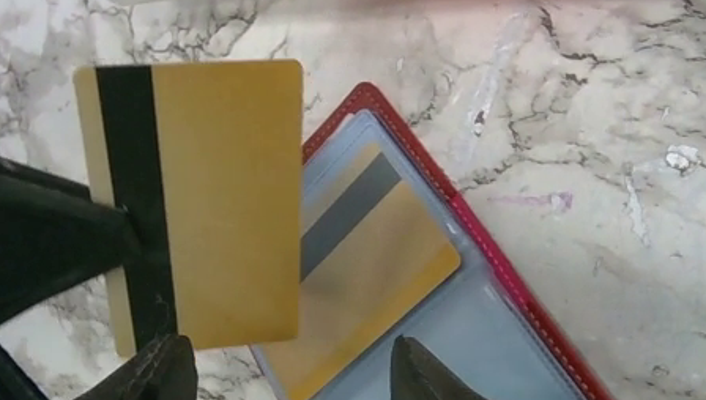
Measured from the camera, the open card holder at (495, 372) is 0.197 metres away.
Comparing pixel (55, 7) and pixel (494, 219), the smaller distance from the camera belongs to pixel (494, 219).
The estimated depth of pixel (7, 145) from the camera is 0.426 metres.
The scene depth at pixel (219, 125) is 0.170 metres.
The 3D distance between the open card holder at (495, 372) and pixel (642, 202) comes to 0.062 metres.
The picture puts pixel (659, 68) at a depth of 0.193 metres.
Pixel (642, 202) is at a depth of 0.190 metres.
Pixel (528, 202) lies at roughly 0.209 metres from the camera.
